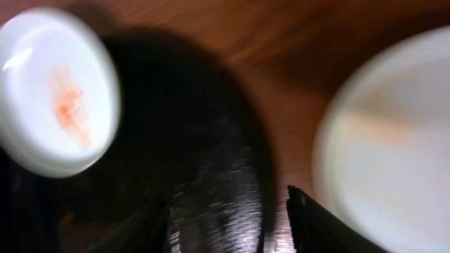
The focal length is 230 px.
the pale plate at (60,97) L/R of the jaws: left
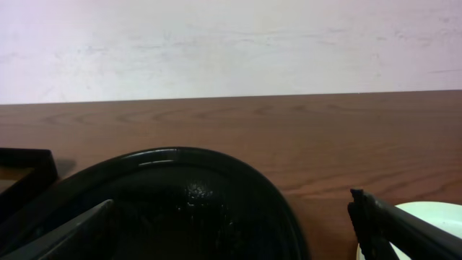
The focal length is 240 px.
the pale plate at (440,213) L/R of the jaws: right
